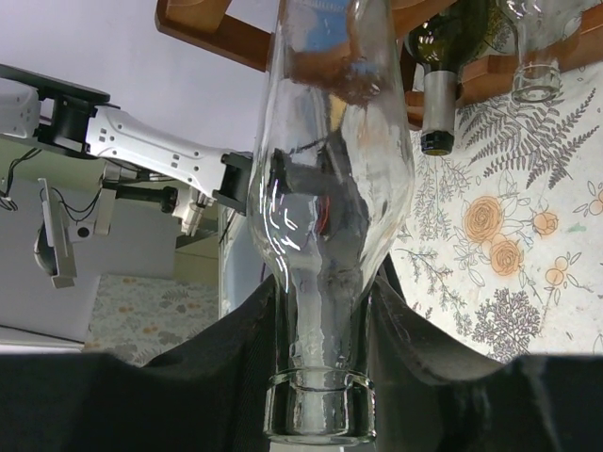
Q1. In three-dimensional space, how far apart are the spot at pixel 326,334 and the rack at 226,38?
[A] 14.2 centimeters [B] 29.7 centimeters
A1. [B] 29.7 centimeters

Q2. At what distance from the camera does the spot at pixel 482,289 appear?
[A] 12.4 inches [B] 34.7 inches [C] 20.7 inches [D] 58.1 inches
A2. [A] 12.4 inches

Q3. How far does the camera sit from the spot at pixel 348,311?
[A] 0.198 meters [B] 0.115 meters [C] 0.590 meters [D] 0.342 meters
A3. [B] 0.115 meters

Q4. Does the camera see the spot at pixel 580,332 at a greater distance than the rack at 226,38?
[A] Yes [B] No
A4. [B] No

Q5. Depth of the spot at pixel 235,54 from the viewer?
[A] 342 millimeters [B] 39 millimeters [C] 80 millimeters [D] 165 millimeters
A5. [A] 342 millimeters

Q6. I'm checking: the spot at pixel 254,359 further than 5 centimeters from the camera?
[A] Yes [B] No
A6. [A] Yes

